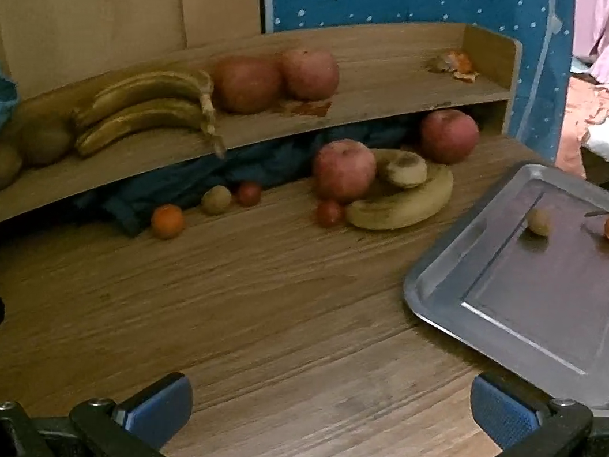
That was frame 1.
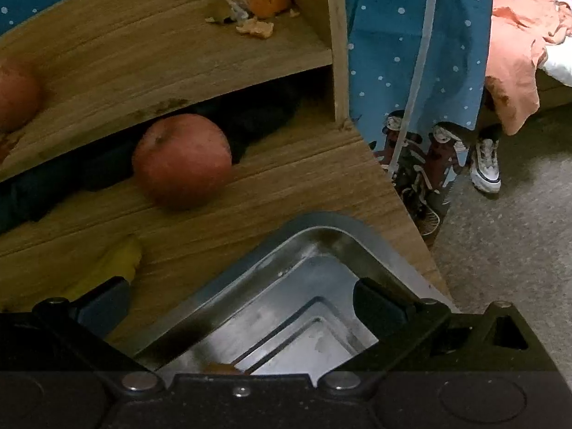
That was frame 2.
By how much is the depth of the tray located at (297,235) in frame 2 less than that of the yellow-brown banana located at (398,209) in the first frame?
174 millimeters
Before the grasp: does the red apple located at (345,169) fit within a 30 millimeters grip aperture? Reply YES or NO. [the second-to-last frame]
NO
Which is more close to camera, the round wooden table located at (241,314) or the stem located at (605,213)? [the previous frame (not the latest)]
the round wooden table
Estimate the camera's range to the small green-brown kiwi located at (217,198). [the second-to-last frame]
401 millimeters
